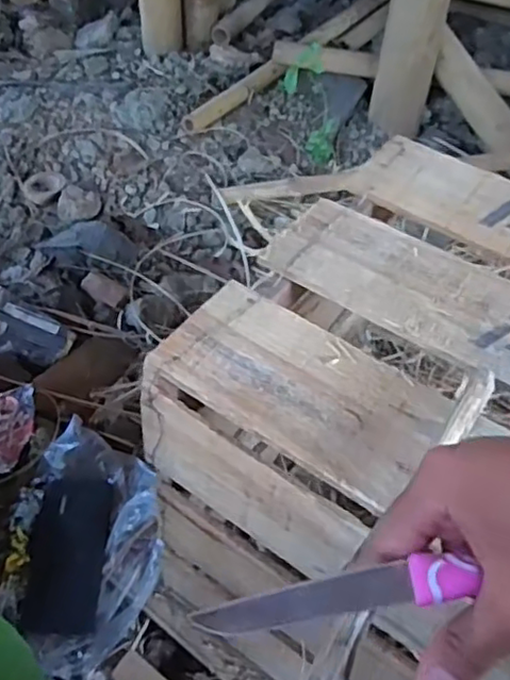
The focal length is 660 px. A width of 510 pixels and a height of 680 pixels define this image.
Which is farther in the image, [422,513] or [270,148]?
[270,148]

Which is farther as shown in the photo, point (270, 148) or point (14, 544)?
point (270, 148)

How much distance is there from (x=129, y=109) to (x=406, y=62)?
0.487 metres

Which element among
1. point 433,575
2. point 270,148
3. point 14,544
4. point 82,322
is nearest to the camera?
point 433,575

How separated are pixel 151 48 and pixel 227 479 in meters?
1.134

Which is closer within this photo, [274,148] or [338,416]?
[338,416]

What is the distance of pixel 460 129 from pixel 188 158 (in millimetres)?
530

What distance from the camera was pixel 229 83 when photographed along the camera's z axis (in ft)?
4.141

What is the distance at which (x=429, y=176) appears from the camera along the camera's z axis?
0.560 meters

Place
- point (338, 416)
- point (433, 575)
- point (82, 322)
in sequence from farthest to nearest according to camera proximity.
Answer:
point (82, 322)
point (338, 416)
point (433, 575)

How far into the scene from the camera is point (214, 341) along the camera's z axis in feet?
1.418

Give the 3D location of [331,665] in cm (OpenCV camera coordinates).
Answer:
(3.3, 14.4, 29.5)

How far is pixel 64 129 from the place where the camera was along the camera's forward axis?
116.1 centimetres

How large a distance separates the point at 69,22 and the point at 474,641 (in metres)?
1.430

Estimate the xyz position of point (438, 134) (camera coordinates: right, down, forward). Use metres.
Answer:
(0.340, -0.384, 1.260)

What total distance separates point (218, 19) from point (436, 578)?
1.299 m

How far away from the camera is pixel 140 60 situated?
131.8 centimetres

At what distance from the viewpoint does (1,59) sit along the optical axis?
1260mm

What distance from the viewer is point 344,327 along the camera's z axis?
0.674 metres

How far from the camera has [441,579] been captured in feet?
0.878

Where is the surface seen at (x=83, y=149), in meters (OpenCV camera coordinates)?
(-0.300, -0.333, 1.138)

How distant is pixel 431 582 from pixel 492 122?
109.1cm

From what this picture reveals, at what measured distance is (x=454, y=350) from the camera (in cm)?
43.8
